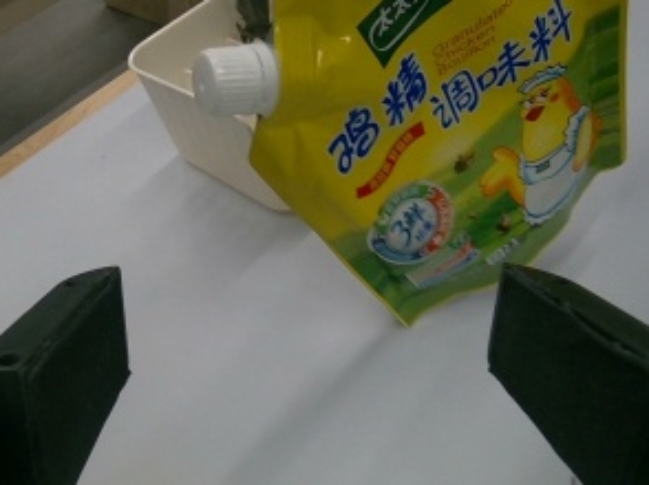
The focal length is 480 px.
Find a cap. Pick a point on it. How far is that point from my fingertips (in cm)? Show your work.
Where the fingertips would meet: at (299, 296), depth: about 11.4 cm
Cap: at (232, 76), depth: about 13.7 cm
Forward = object depth - fingertip depth = 13.7 - 11.4 = 2.3 cm
Right of the fingertips: about -1.7 cm
Down from the fingertips: about -6.2 cm
Total distance = sqrt(forward^2 + right^2 + down^2) = sqrt(2.3^2 + (-1.7)^2 + (-6.2)^2) = 6.8 cm
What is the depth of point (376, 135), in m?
0.18
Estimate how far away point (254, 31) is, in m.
0.36
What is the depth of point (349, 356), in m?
0.27
